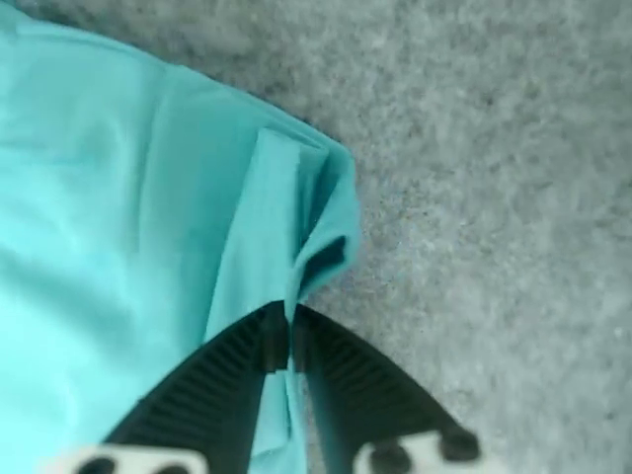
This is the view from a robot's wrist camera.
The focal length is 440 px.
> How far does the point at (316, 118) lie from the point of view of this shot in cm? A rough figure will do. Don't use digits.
Fourteen centimetres
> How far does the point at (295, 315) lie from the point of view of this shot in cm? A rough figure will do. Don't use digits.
Thirteen centimetres
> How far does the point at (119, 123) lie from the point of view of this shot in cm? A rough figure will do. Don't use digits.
Thirteen centimetres
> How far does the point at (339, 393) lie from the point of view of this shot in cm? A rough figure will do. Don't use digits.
Ten centimetres
